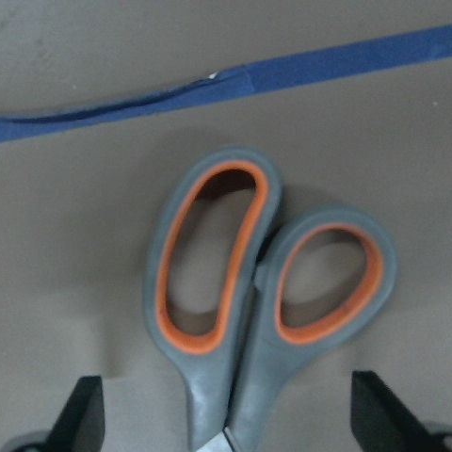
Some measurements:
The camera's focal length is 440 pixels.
distance from fingertips to the scissors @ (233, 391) (metres)	0.01
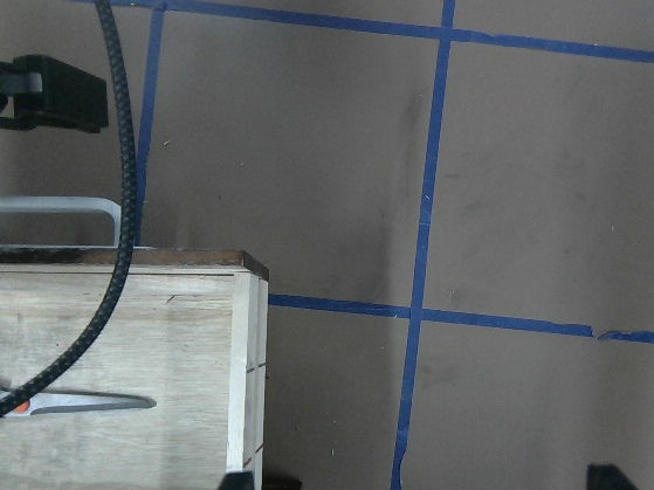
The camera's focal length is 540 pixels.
distance from fingertips to the scissors (metres)	0.29
